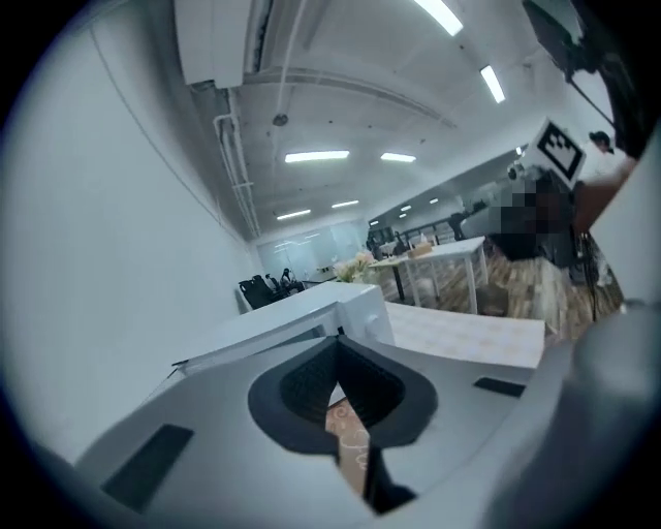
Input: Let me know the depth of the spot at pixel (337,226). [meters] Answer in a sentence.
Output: That's 5.61 m.
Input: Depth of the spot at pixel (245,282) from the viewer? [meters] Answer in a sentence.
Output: The camera is 2.09 m from the spot at pixel (245,282).
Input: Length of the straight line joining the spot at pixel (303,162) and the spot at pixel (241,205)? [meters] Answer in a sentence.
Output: It comes to 1.95 m.
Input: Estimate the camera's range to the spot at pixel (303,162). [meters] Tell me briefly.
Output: 3.60 m.
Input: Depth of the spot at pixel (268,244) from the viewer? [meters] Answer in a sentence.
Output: It's roughly 5.24 m from the lens.
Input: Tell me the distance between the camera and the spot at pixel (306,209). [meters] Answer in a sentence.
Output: It's 5.37 m away.
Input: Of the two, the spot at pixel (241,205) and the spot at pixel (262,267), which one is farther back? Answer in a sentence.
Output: That's the spot at pixel (262,267).
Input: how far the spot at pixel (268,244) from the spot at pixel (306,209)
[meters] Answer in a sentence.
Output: That's roughly 1.84 m.
